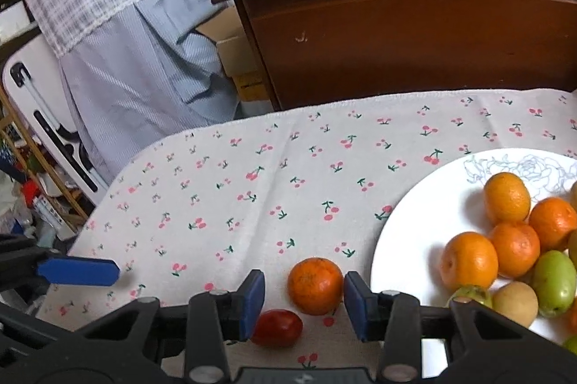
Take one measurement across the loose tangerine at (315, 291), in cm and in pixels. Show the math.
Physical span ≈ 3.3 cm
Edge pixels: (315, 257), (315, 315)
Span in the image = 315 − 257 = 58 px
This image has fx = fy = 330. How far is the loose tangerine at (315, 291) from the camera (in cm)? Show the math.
Depth = focal length × physical span ÷ span in the image = 330 × 3.3 ÷ 58 = 18.8 cm
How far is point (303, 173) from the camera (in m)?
0.274
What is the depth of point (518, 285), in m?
0.130
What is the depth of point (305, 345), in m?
0.170
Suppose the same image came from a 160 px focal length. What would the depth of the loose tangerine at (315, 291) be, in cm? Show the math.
Depth = focal length × physical span ÷ span in the image = 160 × 3.3 ÷ 58 = 9.1 cm
